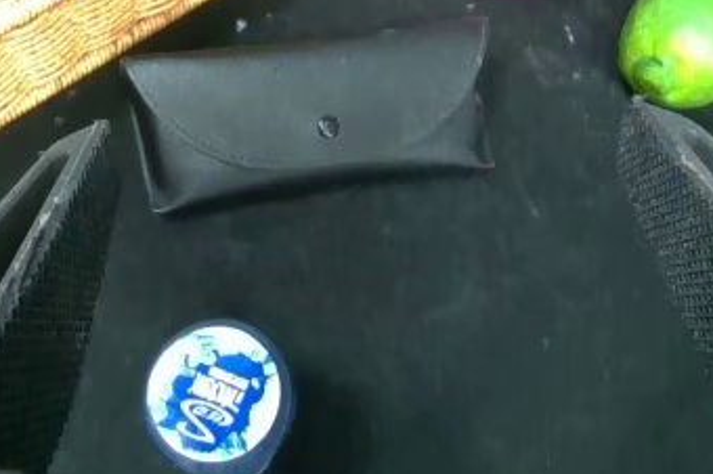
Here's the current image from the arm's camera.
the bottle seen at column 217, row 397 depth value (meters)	0.21
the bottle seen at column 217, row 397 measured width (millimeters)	47
